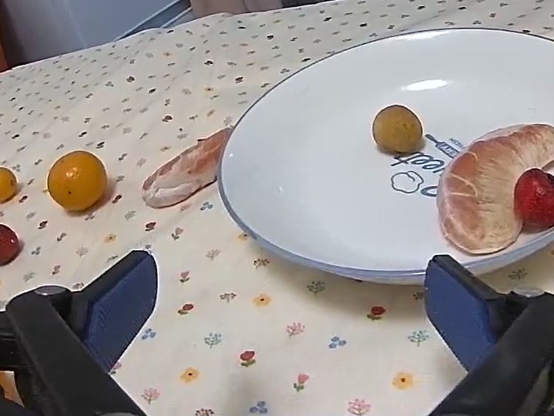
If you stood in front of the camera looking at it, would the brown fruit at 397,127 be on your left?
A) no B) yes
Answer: B
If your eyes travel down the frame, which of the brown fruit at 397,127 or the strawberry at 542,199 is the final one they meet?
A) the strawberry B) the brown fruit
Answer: A
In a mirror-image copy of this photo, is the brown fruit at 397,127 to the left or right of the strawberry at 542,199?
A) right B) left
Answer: A
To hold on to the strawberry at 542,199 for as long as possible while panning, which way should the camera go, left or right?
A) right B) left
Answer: A
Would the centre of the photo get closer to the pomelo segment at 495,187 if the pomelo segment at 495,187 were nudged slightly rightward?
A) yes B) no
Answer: B
